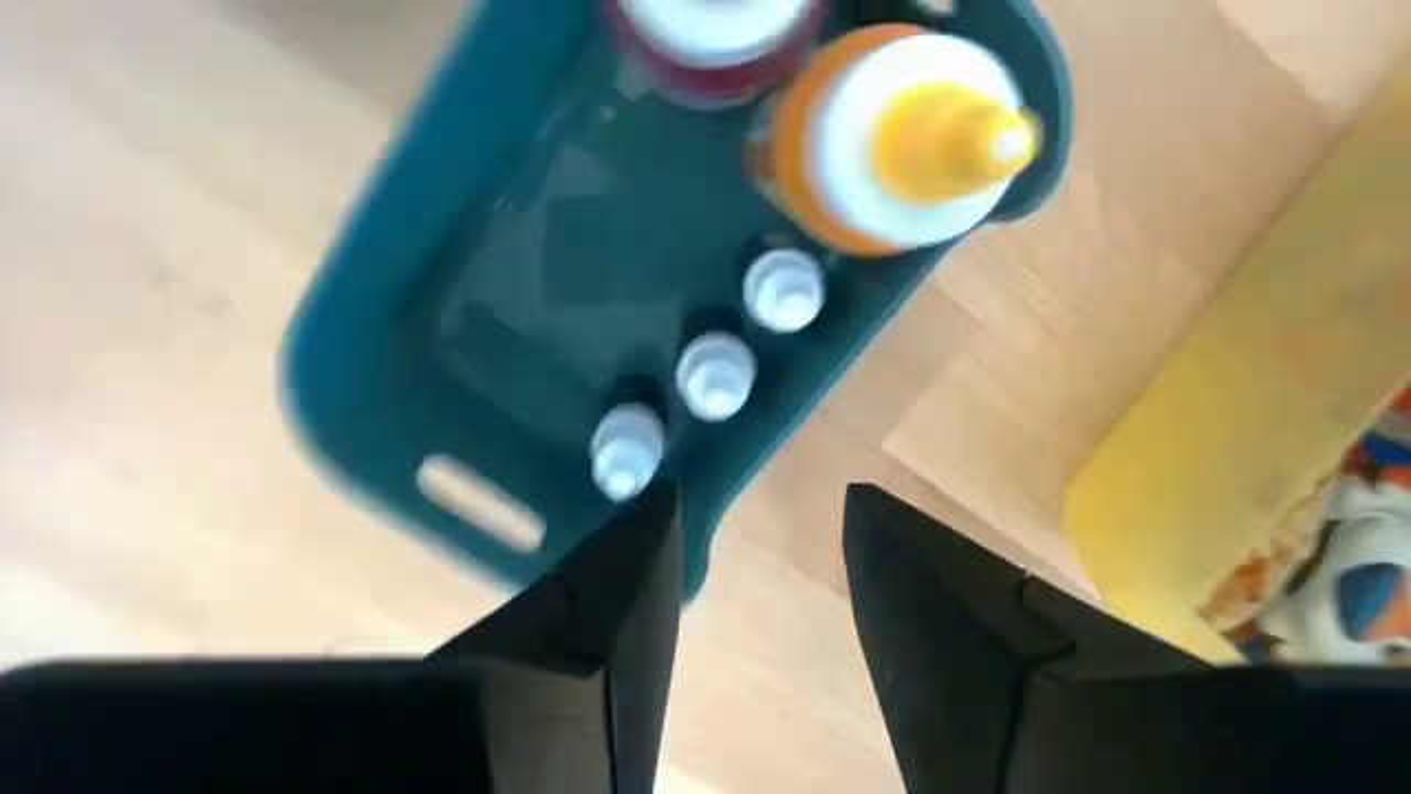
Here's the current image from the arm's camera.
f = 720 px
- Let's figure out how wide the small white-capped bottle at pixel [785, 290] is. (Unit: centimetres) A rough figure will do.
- about 2 centimetres
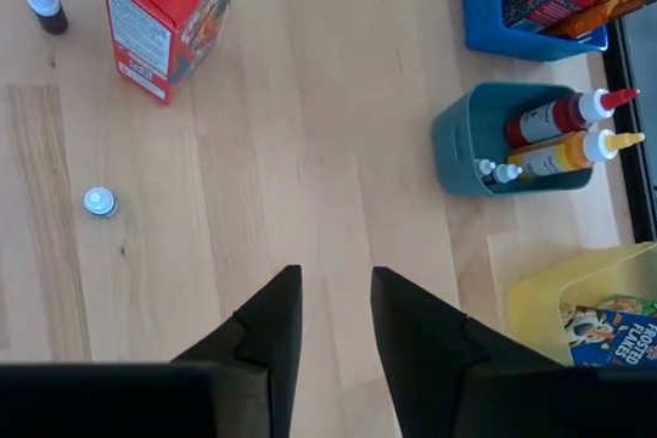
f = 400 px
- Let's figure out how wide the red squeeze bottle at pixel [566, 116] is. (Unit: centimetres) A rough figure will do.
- about 3 centimetres
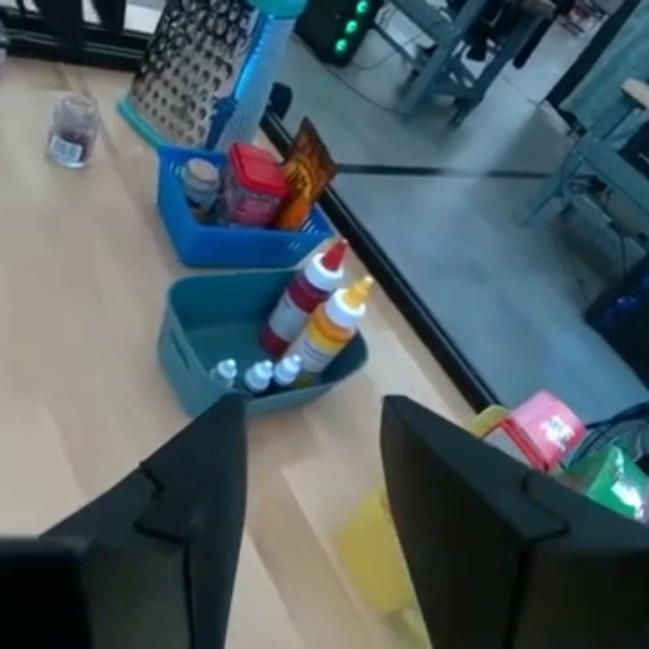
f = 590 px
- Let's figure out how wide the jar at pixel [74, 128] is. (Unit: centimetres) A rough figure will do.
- about 4 centimetres
